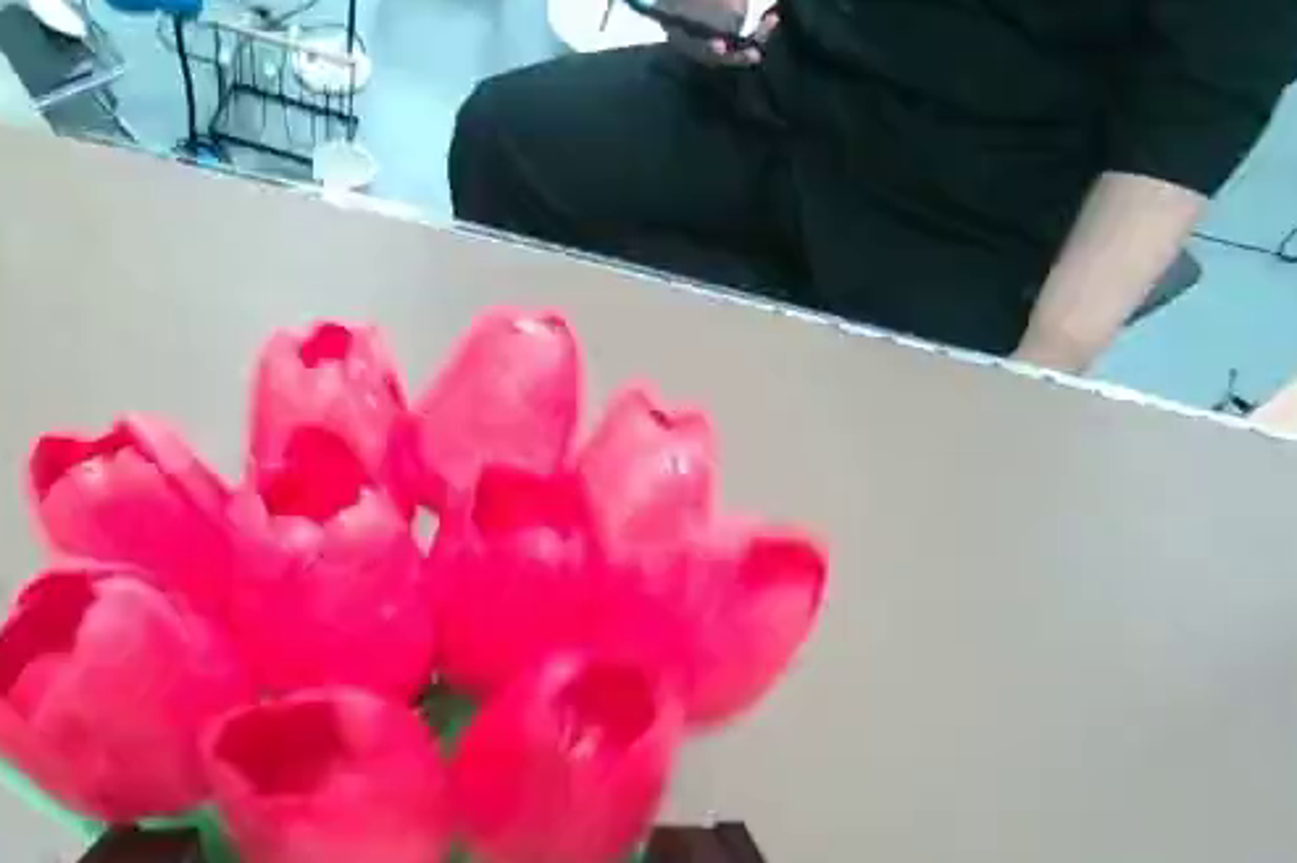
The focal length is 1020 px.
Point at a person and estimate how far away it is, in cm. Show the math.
Position in the image: (914, 93)
Opposite edges: (456, 127), (1264, 127)
Size in the image = 1264 - 456 = 808 px
True size ~ 77.3 cm
Distance from the camera = focal length * true size / size in the image = 1020 * 77.3 / 808 = 97.6 cm
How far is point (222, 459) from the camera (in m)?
0.549
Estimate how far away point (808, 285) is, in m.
1.097
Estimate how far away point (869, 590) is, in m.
0.587
